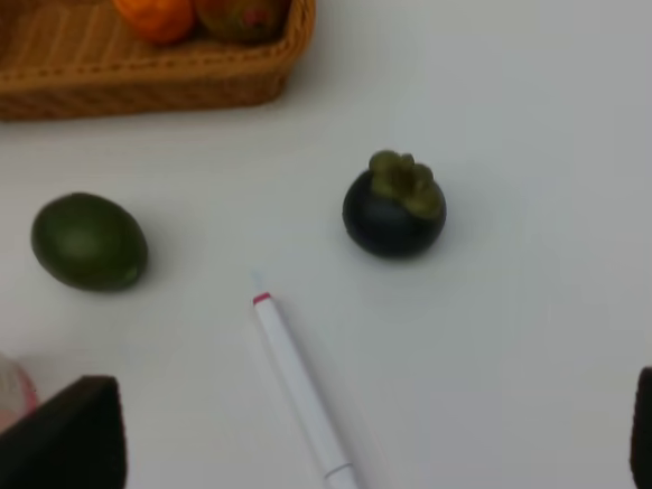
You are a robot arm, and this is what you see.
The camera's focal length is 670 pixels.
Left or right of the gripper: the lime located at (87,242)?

left

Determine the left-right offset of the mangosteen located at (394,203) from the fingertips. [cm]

1.8 to the right

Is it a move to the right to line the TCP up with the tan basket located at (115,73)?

Nope.

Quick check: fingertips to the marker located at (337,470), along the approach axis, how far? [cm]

16.7

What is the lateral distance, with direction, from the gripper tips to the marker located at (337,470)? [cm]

1.3 to the left

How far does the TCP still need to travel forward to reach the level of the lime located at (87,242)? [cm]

25.4

